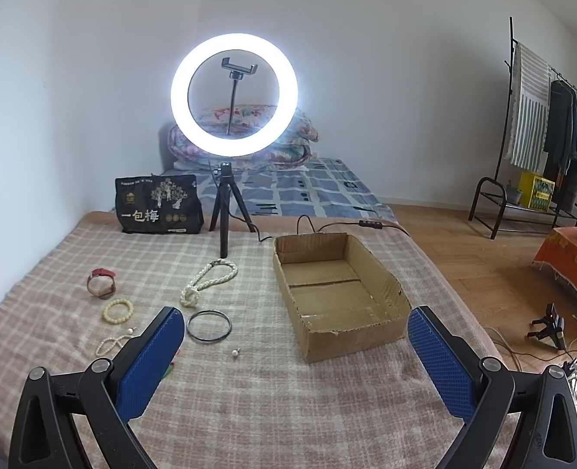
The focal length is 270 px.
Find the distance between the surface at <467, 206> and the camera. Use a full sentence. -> The surface at <467, 206> sits 192.7 centimetres from the camera.
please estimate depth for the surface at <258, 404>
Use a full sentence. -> From the lens, the surface at <258, 404> is about 27.3 centimetres away.
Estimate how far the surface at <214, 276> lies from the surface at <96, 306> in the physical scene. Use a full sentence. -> The distance from the surface at <96, 306> to the surface at <214, 276> is 24.1 centimetres.
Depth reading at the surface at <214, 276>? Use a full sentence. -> The surface at <214, 276> lies at roughly 50.1 centimetres from the camera.
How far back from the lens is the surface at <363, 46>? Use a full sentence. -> Looking through the camera, the surface at <363, 46> is about 139.1 centimetres away.
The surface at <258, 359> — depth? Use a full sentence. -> The surface at <258, 359> lies at roughly 33.6 centimetres from the camera.
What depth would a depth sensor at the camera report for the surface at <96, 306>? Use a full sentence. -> The distance from the camera to the surface at <96, 306> is 37.7 centimetres.
